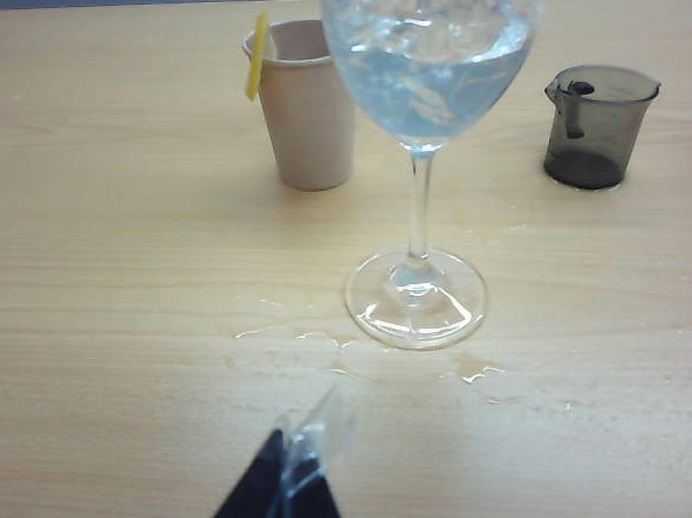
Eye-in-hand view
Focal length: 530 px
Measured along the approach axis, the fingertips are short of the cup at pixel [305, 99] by 9.7 inches.
